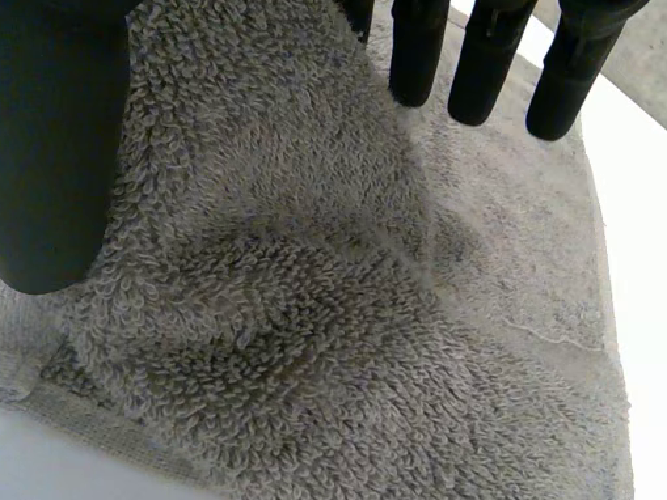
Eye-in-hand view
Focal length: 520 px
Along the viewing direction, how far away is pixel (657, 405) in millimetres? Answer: It's roughly 214mm from the lens.
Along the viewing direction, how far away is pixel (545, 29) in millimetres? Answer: It's roughly 673mm from the lens.
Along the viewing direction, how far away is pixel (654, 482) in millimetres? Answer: It's roughly 182mm from the lens.
